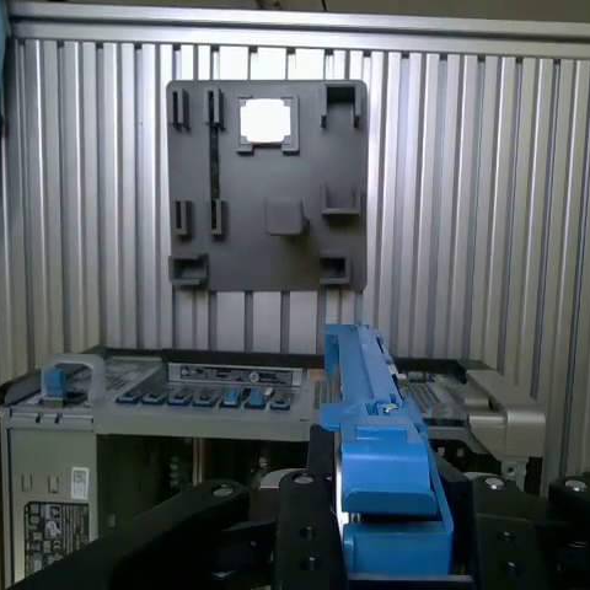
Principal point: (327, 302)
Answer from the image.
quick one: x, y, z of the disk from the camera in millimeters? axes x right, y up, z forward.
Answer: (11, -30, 140)
